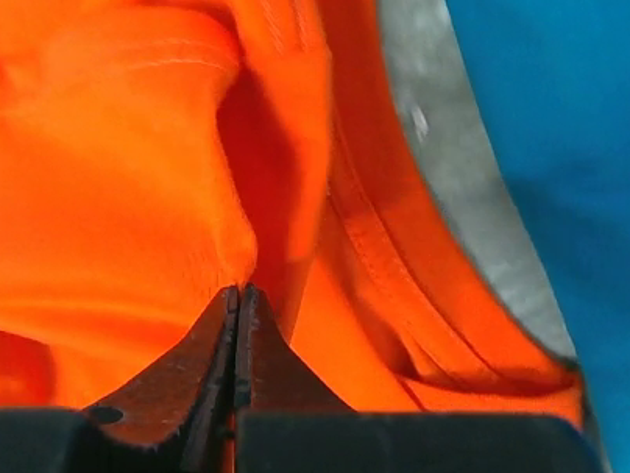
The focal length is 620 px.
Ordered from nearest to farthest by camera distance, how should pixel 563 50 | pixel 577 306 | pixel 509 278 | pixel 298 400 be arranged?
pixel 298 400 < pixel 563 50 < pixel 577 306 < pixel 509 278

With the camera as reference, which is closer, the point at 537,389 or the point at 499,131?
the point at 499,131

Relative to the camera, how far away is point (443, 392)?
0.639 feet

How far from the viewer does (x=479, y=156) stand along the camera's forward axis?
179mm

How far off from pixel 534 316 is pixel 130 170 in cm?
13.1

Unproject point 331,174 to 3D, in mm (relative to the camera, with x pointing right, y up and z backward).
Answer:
(4, 19, -183)

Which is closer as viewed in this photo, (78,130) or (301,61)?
(301,61)

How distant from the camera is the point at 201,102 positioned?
0.167 m

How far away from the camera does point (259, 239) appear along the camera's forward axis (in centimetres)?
16.7

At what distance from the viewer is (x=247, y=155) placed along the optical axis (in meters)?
0.170

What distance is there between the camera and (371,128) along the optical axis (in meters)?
0.181

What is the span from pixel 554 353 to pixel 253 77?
122 mm

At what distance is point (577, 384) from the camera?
0.623ft

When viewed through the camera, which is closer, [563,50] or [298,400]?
[298,400]

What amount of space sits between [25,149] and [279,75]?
9.8 cm

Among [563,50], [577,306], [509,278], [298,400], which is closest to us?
[298,400]

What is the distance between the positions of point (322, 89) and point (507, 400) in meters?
0.110

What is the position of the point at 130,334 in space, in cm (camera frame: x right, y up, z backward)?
(-6.1, -3.2, -19.7)

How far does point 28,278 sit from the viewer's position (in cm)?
19.4

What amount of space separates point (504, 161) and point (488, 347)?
6.2cm

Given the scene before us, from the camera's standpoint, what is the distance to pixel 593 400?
178 millimetres

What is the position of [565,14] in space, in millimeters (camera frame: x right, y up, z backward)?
(54, 48, -136)
